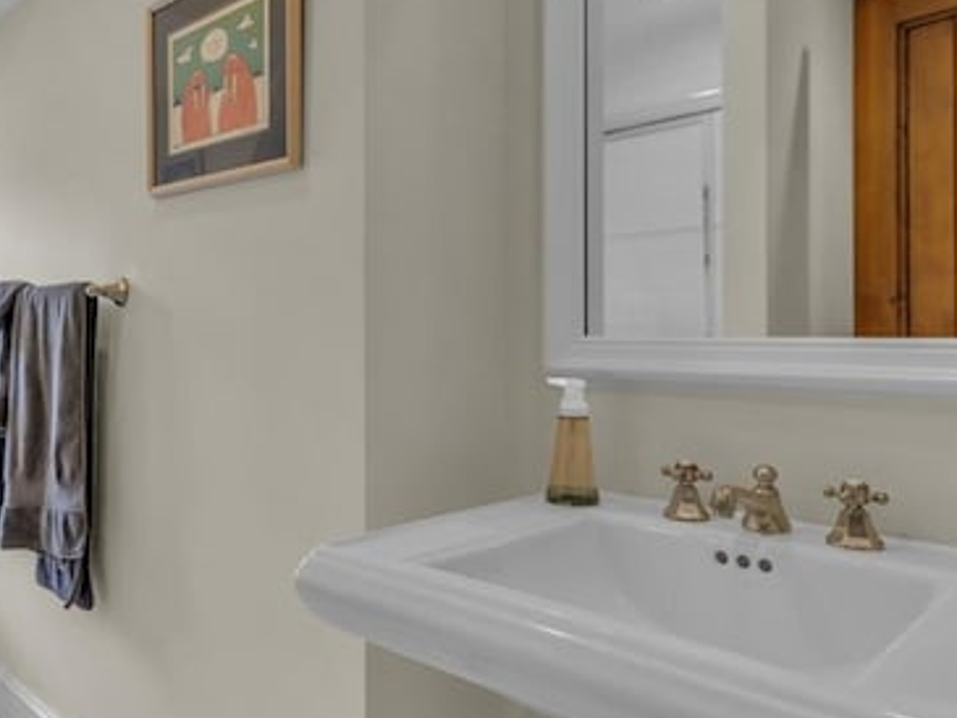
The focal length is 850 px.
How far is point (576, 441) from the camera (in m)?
1.315
